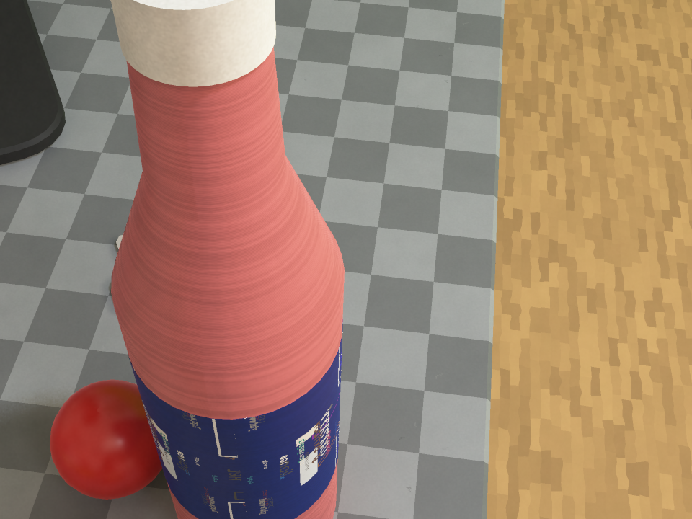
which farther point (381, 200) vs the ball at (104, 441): point (381, 200)
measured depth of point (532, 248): 122 centimeters
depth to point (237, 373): 22 centimeters
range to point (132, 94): 18 centimeters
